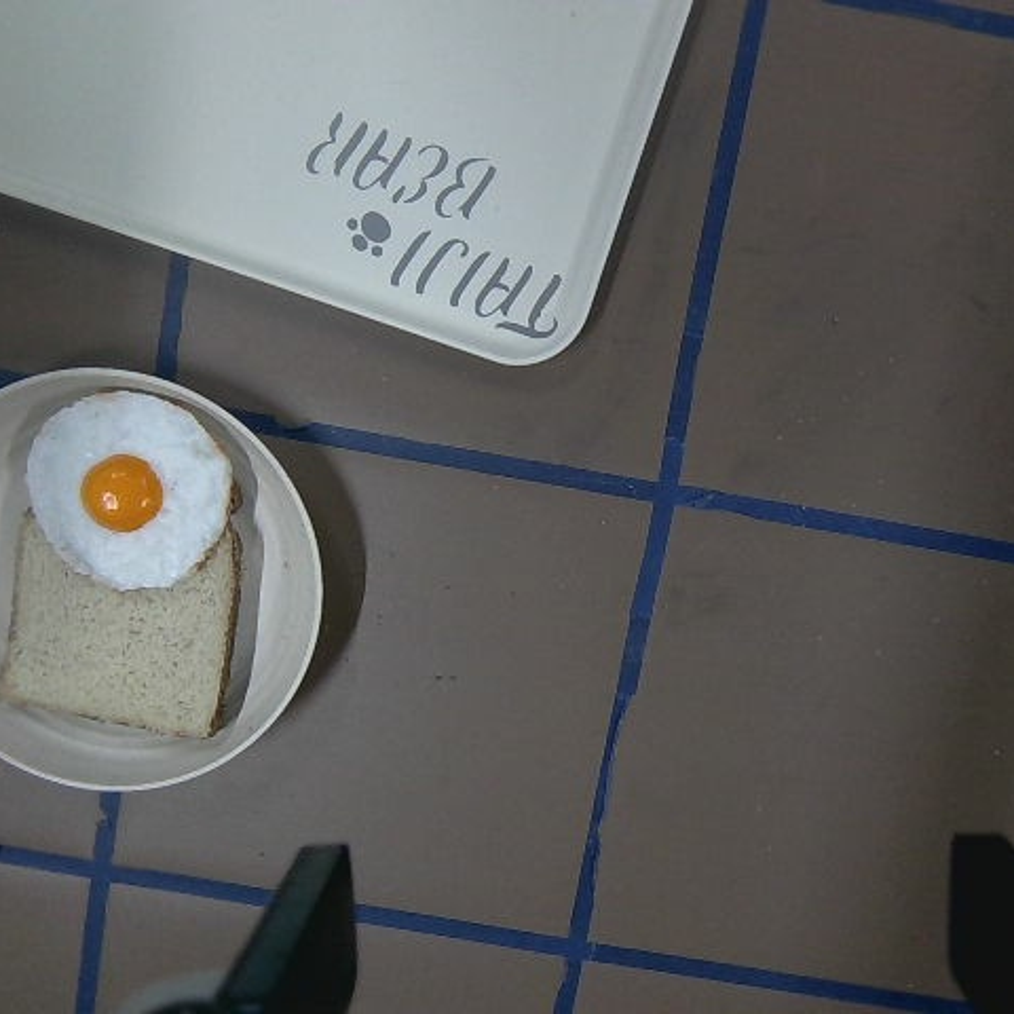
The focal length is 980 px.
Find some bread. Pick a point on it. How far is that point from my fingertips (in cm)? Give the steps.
Where the fingertips would meet: at (644, 860), depth ≈ 16.0 cm
Bread: at (138, 660), depth ≈ 46.5 cm
Ahead = object depth - fingertip depth = 46.5 - 16.0 = 30.5 cm
Right of the fingertips ≈ -21.7 cm
Down from the fingertips ≈ 1.5 cm
Distance = sqrt(ahead^2 + right^2 + down^2) = sqrt(30.5^2 + (-21.7)^2 + 1.5^2) = 37.5 cm
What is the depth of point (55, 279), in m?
0.462
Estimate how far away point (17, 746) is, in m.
0.466
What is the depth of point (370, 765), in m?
0.491
